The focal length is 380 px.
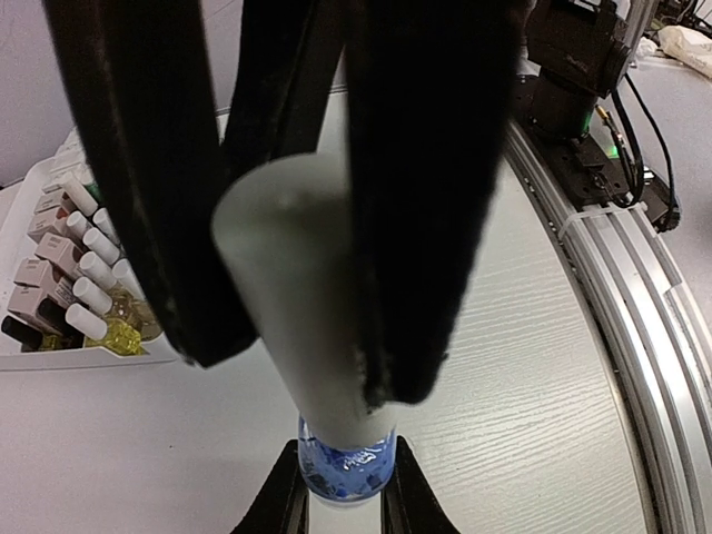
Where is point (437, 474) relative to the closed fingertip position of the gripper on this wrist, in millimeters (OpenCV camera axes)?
(57, 78, 109)

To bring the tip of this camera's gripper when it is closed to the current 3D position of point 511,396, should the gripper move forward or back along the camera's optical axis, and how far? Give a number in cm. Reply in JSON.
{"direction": "forward", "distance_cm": 12.9}

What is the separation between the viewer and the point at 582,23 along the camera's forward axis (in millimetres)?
209

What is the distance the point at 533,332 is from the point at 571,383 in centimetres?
4.7

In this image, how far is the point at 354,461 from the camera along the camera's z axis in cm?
6.4

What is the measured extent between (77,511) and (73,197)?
0.843 feet

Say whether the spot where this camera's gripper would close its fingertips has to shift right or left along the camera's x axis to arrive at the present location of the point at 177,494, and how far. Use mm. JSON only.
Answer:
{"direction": "left", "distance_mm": 112}

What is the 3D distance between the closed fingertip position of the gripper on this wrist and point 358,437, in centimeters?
4.2

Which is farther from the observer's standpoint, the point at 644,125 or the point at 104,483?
the point at 644,125

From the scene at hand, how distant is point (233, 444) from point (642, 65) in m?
0.740

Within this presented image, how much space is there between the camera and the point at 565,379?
0.730 ft

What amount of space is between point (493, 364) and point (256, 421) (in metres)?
0.162

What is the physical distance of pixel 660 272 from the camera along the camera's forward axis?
0.242 metres

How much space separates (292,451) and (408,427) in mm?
161

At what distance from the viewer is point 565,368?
227 millimetres

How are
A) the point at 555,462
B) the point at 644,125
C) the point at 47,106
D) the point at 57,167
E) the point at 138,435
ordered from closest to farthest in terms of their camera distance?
the point at 555,462 → the point at 138,435 → the point at 57,167 → the point at 644,125 → the point at 47,106

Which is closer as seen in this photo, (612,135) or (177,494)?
(177,494)

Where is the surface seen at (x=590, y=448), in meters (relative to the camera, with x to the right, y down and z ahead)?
(0.163, 0.125, 0.194)

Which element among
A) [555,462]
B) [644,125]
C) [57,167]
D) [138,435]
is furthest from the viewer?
[644,125]

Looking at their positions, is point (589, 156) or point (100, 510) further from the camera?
point (589, 156)

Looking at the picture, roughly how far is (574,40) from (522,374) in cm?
25.2

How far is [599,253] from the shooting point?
25.9 centimetres

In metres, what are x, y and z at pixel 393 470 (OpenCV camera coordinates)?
(0.010, 0.044, 0.071)

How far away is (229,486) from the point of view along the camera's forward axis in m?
0.207

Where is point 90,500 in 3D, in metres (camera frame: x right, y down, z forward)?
(-0.190, 0.179, 0.199)

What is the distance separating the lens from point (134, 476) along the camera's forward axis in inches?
8.27

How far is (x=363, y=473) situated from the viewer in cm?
6.5
